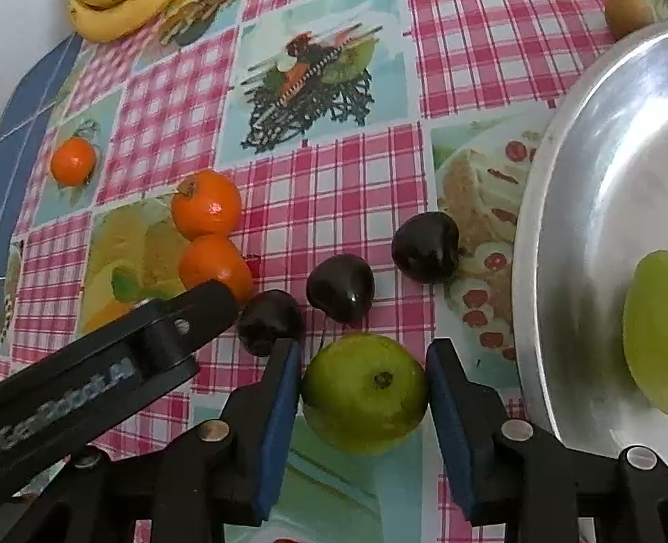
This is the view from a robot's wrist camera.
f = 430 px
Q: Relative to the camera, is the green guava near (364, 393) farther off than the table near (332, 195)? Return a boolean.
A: false
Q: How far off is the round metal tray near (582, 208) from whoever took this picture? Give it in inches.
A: 5.4 inches
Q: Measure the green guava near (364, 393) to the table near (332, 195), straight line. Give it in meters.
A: 0.117 meters
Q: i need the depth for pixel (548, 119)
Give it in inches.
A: 6.4 inches
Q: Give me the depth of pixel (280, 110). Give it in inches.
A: 9.1 inches
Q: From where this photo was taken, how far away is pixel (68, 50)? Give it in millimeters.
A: 461 millimeters
